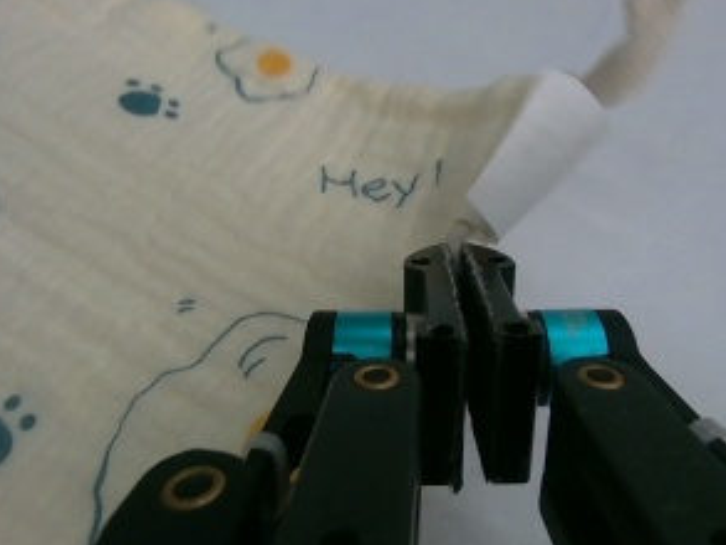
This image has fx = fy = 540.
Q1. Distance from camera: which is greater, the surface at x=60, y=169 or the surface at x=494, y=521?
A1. surface at x=60, y=169

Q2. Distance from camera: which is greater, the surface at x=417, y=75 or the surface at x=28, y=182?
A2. surface at x=417, y=75

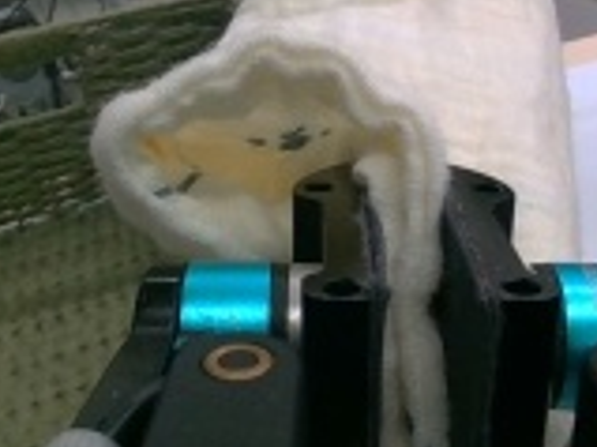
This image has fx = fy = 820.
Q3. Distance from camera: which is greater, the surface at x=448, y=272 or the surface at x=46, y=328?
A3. surface at x=46, y=328

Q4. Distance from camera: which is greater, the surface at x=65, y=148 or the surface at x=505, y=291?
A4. surface at x=65, y=148

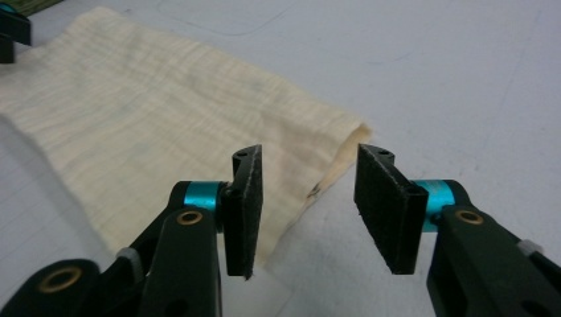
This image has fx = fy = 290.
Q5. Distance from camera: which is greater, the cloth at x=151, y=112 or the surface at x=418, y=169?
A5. cloth at x=151, y=112

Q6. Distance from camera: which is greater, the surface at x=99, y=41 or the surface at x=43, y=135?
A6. surface at x=99, y=41

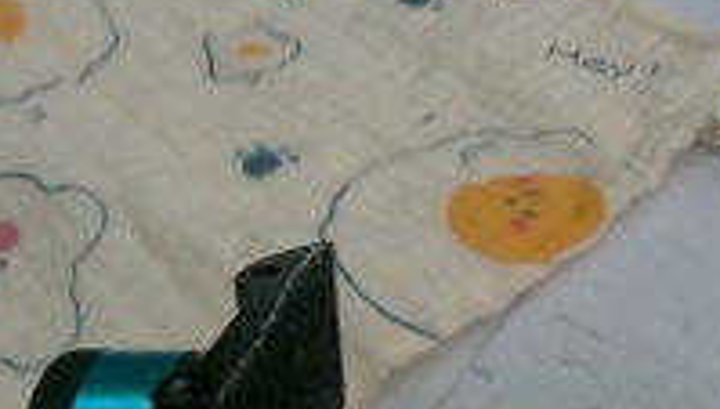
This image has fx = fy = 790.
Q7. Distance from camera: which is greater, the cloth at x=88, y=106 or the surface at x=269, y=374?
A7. cloth at x=88, y=106

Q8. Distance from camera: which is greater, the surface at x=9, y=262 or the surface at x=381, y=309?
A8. surface at x=9, y=262

